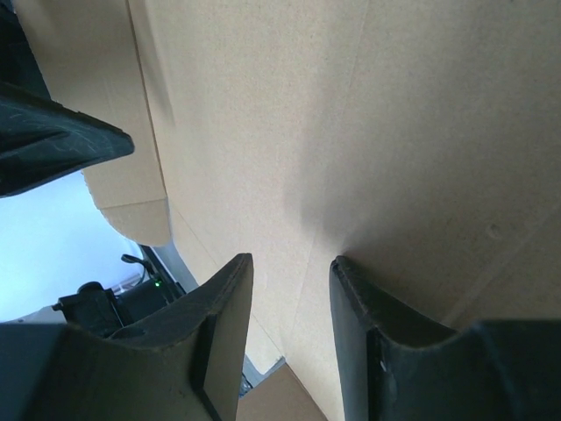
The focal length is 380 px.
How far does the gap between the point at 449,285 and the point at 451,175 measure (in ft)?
0.109

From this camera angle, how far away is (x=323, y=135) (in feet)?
0.407

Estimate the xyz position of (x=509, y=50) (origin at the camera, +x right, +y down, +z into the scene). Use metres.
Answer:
(0.043, -0.030, 0.069)

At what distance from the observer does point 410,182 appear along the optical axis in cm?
10.1

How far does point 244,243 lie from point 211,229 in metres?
0.054

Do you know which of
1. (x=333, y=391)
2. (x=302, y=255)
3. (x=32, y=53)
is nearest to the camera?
(x=302, y=255)

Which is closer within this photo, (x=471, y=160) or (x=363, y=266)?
(x=471, y=160)

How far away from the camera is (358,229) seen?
5.06 inches

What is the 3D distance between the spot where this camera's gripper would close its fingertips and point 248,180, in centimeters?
5.5

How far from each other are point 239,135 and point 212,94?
0.025 metres

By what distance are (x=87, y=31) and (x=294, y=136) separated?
0.175 metres

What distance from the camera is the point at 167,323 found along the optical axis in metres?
0.080

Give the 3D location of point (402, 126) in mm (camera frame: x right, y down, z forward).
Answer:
(31, -21, 95)

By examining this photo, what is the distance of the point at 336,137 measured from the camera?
119 millimetres

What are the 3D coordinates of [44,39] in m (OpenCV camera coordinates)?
(-0.139, -0.101, 0.229)

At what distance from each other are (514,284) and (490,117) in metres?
0.040

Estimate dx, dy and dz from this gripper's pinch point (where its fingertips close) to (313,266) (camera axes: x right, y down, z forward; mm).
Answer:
(11, 5, 18)

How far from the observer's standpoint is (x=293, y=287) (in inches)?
7.69

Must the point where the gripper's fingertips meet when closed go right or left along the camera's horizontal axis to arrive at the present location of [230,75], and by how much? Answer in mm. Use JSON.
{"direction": "left", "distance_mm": 24}

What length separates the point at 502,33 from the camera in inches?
2.70

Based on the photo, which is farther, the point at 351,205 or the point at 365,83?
the point at 351,205

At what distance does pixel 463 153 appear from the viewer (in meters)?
0.084

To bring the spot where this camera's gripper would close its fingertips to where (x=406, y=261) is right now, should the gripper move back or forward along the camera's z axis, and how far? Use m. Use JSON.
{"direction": "back", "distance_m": 0.034}

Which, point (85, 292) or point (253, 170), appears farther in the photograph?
point (85, 292)

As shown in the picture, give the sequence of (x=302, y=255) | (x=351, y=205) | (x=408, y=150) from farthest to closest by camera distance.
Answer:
(x=302, y=255) → (x=351, y=205) → (x=408, y=150)

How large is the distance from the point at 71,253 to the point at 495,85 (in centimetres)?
87.5

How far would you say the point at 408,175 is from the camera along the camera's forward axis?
10.0 cm
